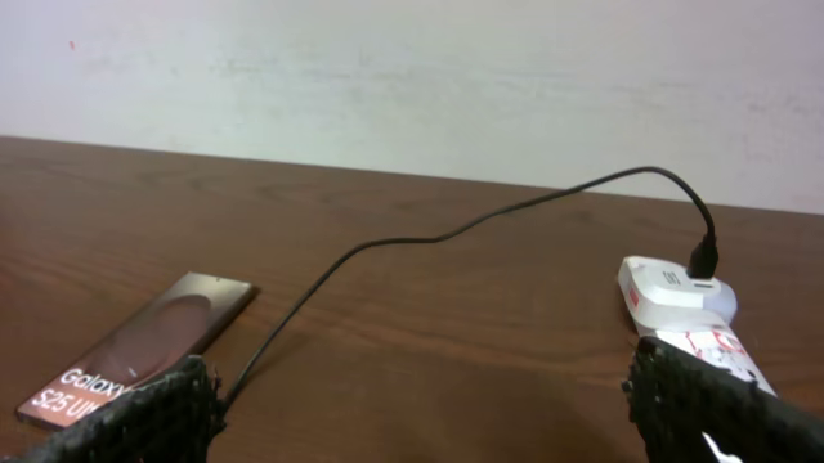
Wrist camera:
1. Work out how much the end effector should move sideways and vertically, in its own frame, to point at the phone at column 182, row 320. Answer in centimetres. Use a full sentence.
The gripper should go 19.2 centimeters to the left and 14.4 centimeters down.
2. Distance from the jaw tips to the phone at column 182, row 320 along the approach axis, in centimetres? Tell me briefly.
Close to 21.3 centimeters.
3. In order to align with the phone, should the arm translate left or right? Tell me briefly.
For the phone, it's left.
